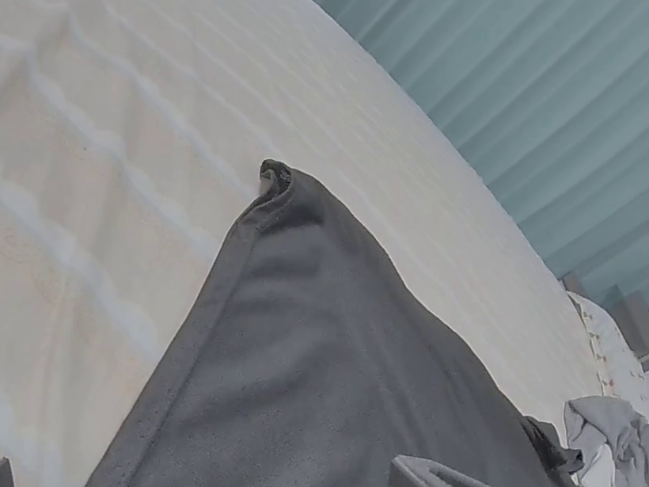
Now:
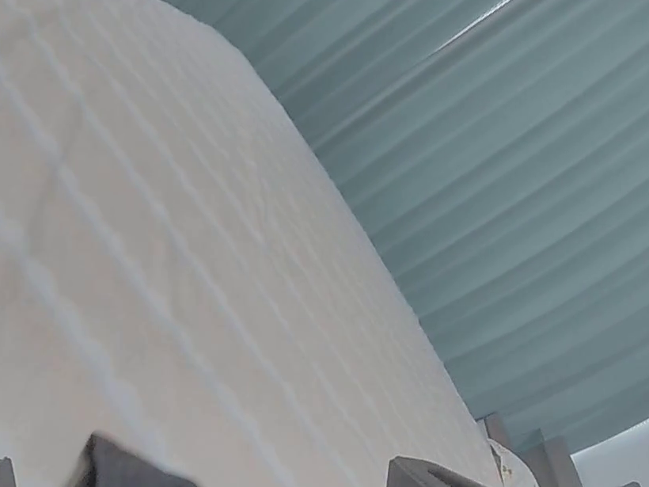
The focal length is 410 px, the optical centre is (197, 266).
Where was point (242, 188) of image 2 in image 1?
[309, 62]
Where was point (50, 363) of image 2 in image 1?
[234, 134]
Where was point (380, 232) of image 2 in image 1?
[433, 110]
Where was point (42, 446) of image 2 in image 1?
[245, 171]
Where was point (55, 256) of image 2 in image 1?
[214, 86]
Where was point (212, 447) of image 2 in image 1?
[338, 198]
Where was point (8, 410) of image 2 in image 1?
[222, 152]
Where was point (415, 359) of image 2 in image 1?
[482, 206]
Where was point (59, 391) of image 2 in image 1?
[244, 149]
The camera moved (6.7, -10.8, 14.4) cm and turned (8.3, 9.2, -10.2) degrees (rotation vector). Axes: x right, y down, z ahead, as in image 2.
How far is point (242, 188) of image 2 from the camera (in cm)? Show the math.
Same point in image 1: (309, 62)
Lens distortion: too large to triangulate
Estimated depth ~ 53.6 cm
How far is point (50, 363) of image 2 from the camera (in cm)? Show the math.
Same point in image 1: (234, 134)
Lens distortion: too large to triangulate
Estimated depth ~ 20.2 cm
